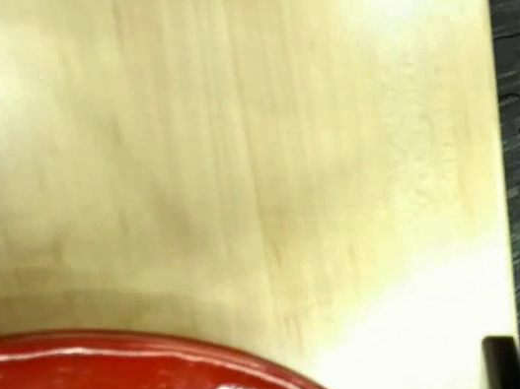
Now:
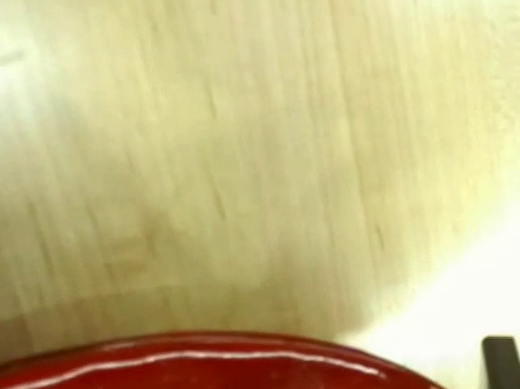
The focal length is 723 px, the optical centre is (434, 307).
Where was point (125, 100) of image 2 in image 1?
[37, 127]
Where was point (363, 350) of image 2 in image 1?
[256, 355]
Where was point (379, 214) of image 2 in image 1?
[276, 233]
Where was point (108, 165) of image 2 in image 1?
[18, 183]
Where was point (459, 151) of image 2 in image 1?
[354, 179]
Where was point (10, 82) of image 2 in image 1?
out of view
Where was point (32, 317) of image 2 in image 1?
out of view
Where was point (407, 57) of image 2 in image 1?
[304, 95]
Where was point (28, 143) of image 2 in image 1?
out of view
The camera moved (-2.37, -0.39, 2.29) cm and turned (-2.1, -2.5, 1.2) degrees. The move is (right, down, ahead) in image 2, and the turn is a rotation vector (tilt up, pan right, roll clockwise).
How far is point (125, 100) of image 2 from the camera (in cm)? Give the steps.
Same point in image 1: (37, 127)
Lens distortion: small
Without the rotation = (37, 127) rotated by (2.1, 2.5, -1.2) degrees = (70, 111)
Parallax in x = 70 − 125 = -55 px
Pixels from centre = 70 − 434 = -364 px
Depth = (focal length × move right − pixels from centre × move ahead) / parallax = (723 × (-2.37) − (-364) × 2.29) / (-55) = (-1713.51 − (-833.56)) / (-55) = -879.95 / (-55) = 16.0 cm
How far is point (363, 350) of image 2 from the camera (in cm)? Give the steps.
Same point in image 1: (256, 355)
Lens distortion: small
Without the rotation = (256, 355) rotated by (2.1, 2.5, -1.2) degrees = (290, 331)
Parallax in x = 290 − 363 = -73 px
Pixels from centre = 290 − 434 = -144 px
Depth = (focal length × move right − pixels from centre × move ahead) / parallax = (723 × (-2.37) − (-144) × 2.29) / (-73) = (-1713.51 − (-329.76)) / (-73) = -1383.75 / (-73) = 19.0 cm
